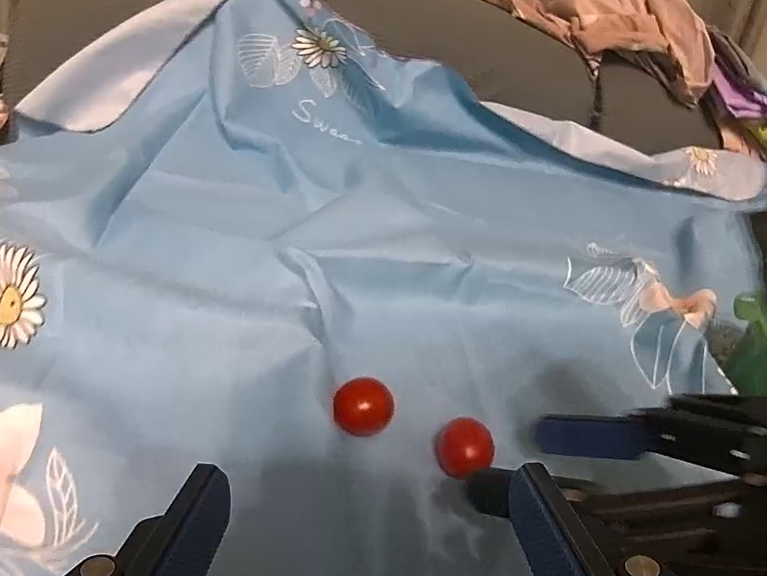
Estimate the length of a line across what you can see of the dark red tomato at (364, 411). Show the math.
Actual size ≈ 2.7 cm
Endpoints: (364, 377), (364, 435)
Size in the image = 435 - 377 = 58 px
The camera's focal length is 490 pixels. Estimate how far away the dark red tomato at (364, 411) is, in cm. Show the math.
Distance from the camera = focal length × actual size / size in the image = 490 × 2.7 / 58 = 22.8 cm
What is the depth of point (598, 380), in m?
0.298
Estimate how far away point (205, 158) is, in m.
0.384
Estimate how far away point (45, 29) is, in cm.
37.5
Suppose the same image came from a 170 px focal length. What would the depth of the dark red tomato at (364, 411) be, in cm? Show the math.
Distance from the camera = focal length × actual size / size in the image = 170 × 2.7 / 58 = 7.9 cm
